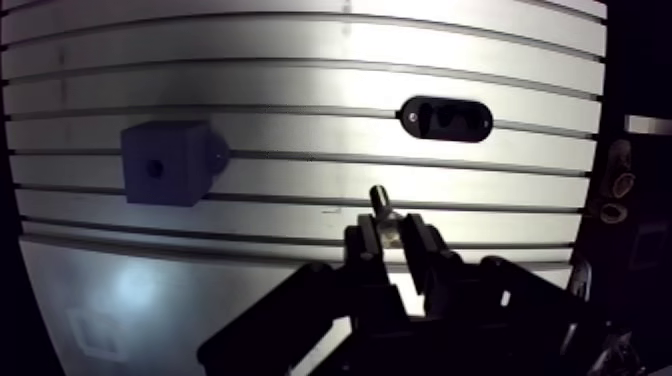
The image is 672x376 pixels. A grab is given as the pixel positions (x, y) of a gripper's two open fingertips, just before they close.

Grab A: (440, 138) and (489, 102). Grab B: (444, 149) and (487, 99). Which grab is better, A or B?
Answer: B

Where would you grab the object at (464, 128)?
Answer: [[457, 150], [472, 89]]

